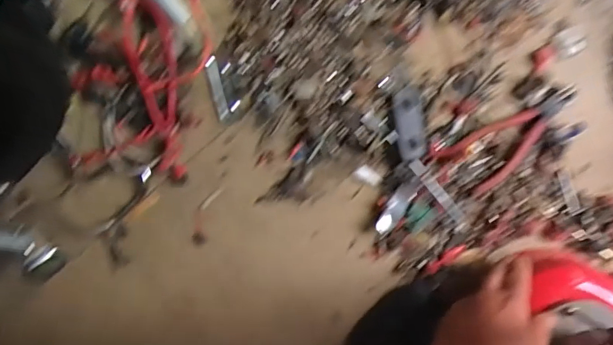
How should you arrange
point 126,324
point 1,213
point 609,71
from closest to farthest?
point 1,213 < point 609,71 < point 126,324

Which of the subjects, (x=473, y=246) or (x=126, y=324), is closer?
(x=473, y=246)

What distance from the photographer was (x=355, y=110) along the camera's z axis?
1.580ft

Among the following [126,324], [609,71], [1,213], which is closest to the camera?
[1,213]

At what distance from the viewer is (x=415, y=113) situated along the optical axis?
1.549ft

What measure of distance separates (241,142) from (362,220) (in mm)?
170

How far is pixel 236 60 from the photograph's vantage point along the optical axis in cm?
50.4

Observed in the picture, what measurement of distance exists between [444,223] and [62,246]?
0.46 metres

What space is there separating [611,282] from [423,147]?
230 mm

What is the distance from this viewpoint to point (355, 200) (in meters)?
0.49

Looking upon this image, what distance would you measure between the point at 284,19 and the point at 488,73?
9.41 inches

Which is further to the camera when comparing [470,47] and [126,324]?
[126,324]

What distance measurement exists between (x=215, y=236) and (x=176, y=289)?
0.09m

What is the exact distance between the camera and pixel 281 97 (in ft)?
1.63

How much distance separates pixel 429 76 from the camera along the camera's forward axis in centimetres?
48.1

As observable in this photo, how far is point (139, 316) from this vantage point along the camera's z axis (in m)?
0.54

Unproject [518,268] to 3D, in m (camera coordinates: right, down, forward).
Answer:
(0.207, 0.094, 0.414)

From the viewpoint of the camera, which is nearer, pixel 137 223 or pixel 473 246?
pixel 473 246

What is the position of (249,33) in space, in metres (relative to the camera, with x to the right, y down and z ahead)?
(-0.067, -0.163, 0.498)

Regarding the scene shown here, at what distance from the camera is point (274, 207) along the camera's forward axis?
50.2cm

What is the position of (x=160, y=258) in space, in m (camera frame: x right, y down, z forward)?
(-0.180, 0.106, 0.521)

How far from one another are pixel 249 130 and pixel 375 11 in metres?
0.20

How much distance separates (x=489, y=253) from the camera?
1.557 ft
